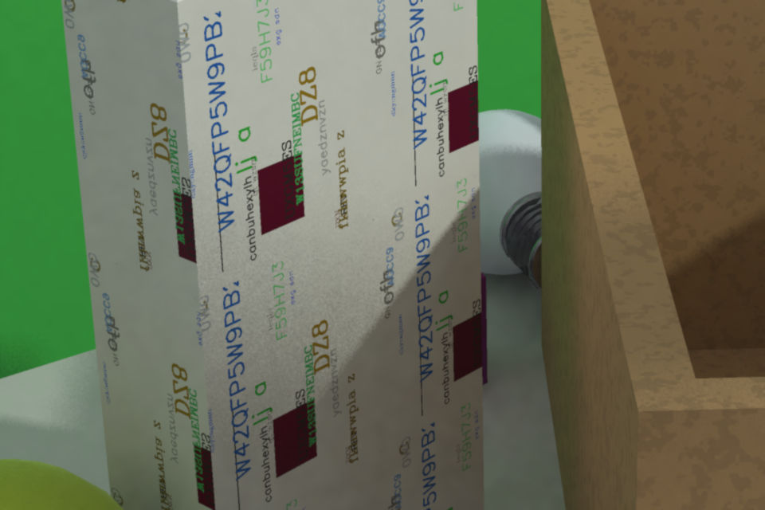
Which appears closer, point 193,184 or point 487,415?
point 193,184

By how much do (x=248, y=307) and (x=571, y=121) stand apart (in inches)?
3.82

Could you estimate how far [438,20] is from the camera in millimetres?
496

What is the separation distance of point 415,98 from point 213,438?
0.092m

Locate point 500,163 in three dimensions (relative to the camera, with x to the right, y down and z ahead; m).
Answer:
(0.038, -0.029, 0.682)

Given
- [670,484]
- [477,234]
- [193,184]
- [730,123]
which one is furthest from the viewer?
[730,123]

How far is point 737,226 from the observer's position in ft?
2.091

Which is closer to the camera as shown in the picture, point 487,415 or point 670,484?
point 670,484

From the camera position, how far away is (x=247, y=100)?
0.457 meters

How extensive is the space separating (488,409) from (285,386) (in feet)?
0.494

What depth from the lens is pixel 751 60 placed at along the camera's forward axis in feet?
2.019

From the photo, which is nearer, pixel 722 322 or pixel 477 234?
pixel 477 234

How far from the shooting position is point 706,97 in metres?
0.620

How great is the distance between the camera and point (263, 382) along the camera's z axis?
19.10 inches

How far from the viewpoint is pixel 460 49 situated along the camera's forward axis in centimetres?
50.4

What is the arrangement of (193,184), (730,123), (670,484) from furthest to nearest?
1. (730,123)
2. (193,184)
3. (670,484)

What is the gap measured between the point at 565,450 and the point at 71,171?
0.450 m

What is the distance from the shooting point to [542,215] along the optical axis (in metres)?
0.644

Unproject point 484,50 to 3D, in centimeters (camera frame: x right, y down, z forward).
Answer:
(5.2, -10.4, 108.4)

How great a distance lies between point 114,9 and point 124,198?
0.144 ft

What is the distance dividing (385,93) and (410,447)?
0.313 ft

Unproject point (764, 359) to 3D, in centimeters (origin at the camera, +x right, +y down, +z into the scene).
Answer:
(11.6, 3.2, 64.7)

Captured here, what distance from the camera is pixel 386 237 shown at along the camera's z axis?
503 mm
